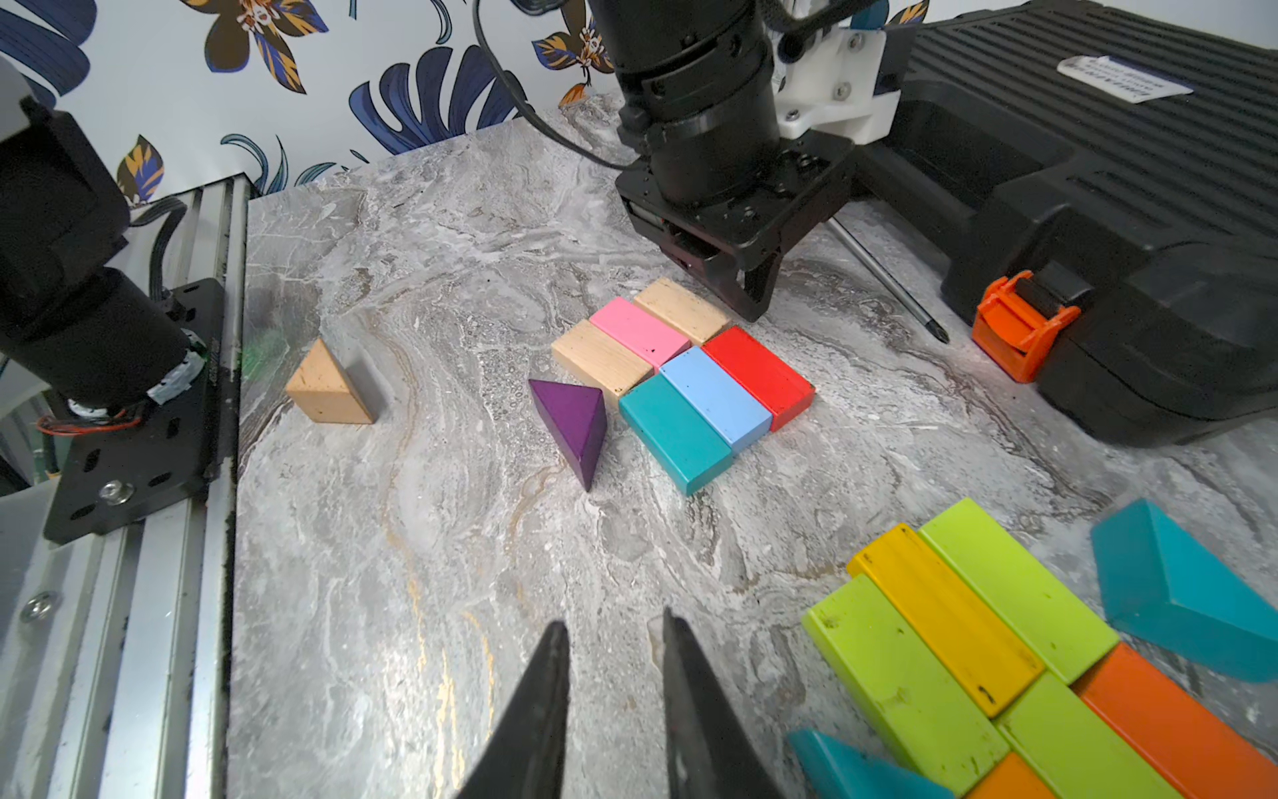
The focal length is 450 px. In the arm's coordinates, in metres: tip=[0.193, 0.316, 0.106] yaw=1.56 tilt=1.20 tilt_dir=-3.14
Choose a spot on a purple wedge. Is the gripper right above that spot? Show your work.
Purple wedge: pixel (574, 423)
Spot straight below the gripper: (634, 721)
Offset right in the image ≈ -0.027 m
Offset up in the image ≈ 0.110 m
Image right, in the arm's axes = (cos(yaw), sin(yaw)) = (cos(1.56), sin(1.56)) = (0.011, 1.000)
Image up, in the arm's axes = (-sin(yaw), cos(yaw)) = (-1.000, 0.011)
Move = offset right · image right + offset up · image up = -0.027 · (0.011, 1.000) + 0.110 · (-1.000, 0.011) = (-0.110, -0.026) m
New position = tip + move = (0.193, 0.316) + (-0.110, -0.026) = (0.083, 0.290) m
Distance to move = √((-0.110)² + (-0.026)²) = 0.113 m
Lined up (within 0.02 m)? 0.113 ≥ 0.02, so no
